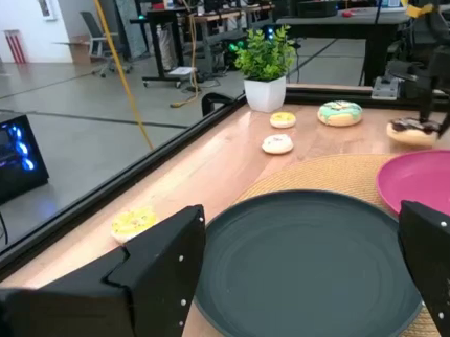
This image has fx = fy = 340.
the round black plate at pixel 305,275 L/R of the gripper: Right
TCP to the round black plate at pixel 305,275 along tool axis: 5.5 in
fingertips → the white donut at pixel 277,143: 17.0 in
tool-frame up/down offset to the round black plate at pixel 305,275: 5.6 in down
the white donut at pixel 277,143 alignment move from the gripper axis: 0.2 in right, 4.6 in down
